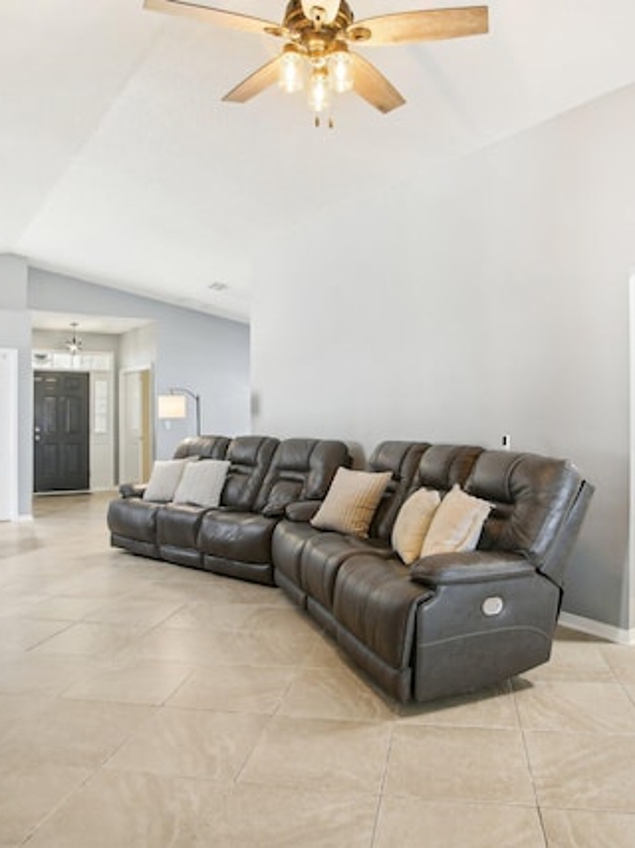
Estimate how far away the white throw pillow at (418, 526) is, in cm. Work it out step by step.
Edge pixels: (431, 488), (402, 562)
True size: about 39.8 cm
Size in pixels = sqrt((431 - 402)^2 + (562 - 488)^2) = 79 px
Focal length: about 630 px
Distance = focal length * true size / size in pixels = 630 * 39.8 / 79 = 317.4 cm
